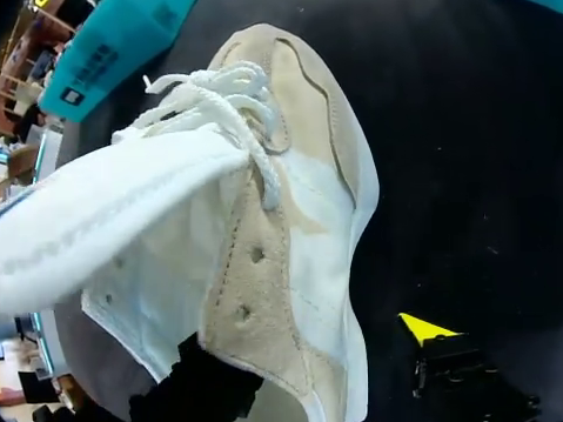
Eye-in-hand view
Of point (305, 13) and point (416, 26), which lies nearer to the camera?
I'd say point (416, 26).

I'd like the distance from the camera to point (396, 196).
Estimated at 141mm.

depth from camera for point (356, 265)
145mm from the camera.

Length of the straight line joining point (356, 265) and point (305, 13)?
Somewhere around 243mm.

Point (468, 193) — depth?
Roughly 122mm.

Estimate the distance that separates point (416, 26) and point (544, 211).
roughly 184mm

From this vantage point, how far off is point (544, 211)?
Approximately 94mm.

